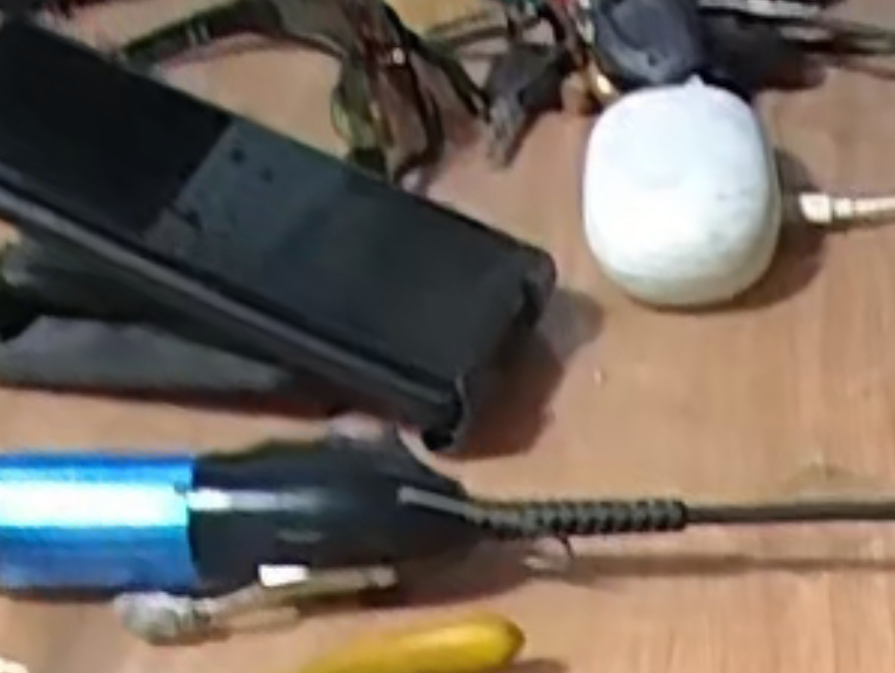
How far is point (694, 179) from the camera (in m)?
0.487
